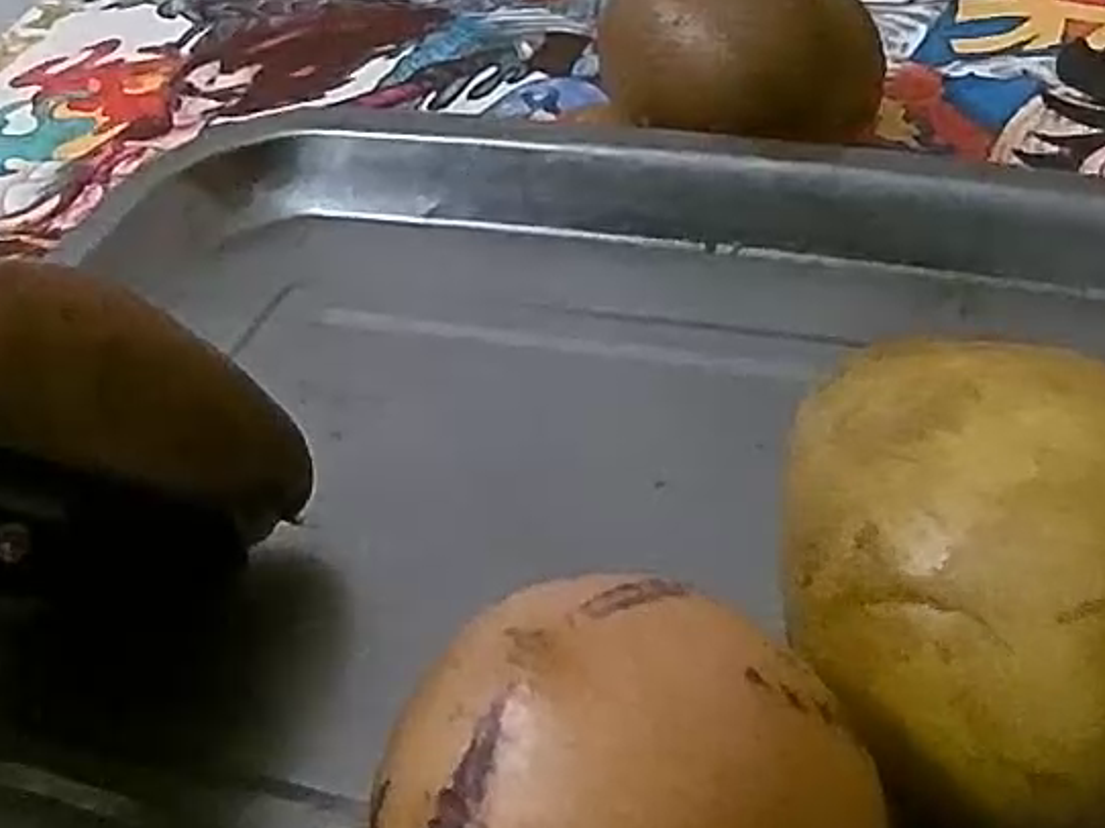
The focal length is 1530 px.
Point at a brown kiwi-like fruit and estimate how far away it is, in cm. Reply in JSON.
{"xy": [722, 33], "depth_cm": 30.5}
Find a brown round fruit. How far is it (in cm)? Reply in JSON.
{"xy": [633, 824], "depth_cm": 12.9}
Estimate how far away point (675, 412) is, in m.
0.25
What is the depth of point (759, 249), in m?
0.28
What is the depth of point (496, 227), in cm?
29.7
